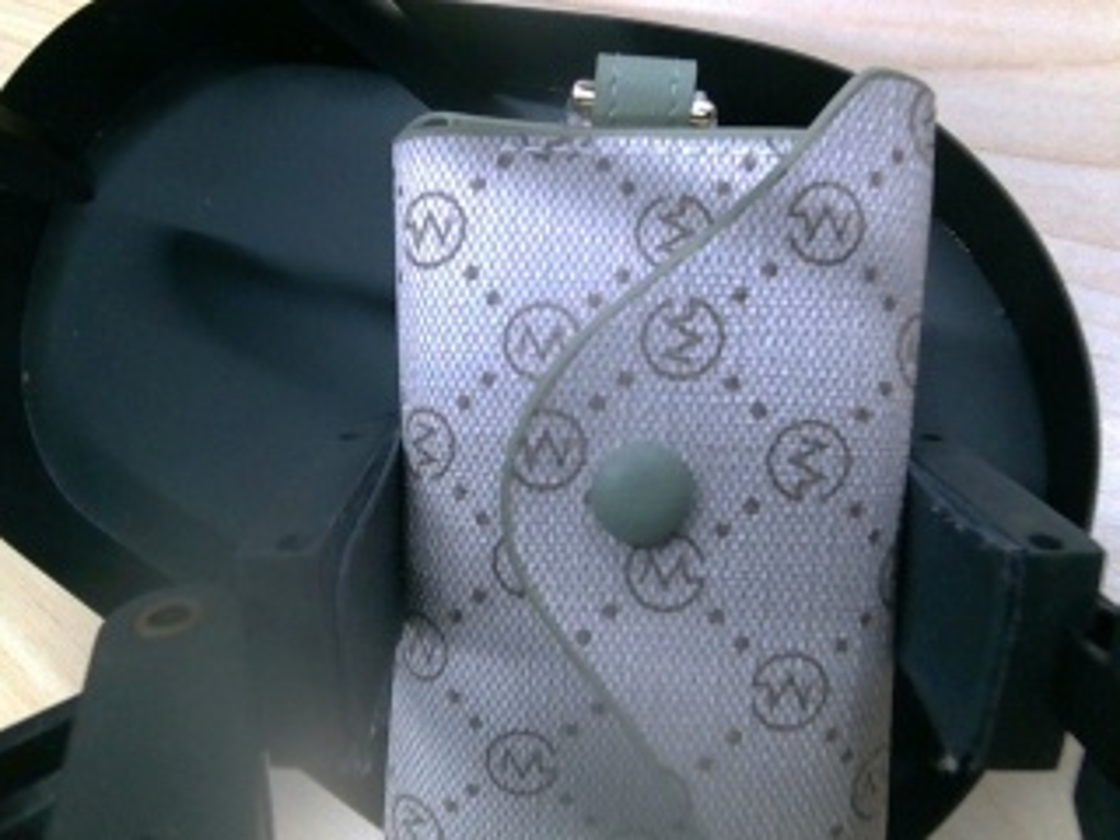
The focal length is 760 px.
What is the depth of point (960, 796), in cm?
10.5
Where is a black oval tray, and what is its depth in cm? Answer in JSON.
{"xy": [141, 351], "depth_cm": 22.1}
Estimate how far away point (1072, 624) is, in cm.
6.7
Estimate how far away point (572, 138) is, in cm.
7.6
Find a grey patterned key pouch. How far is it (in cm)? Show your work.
Pixel: (663, 509)
Edges: (406, 450), (903, 457)
Apparent size = sqrt((903 - 406)^2 + (457 - 450)^2) = 497 px
Real size ≈ 5.3 cm
Distance from the camera = focal length * real size / apparent size = 760 * 5.3 / 497 = 8.1 cm
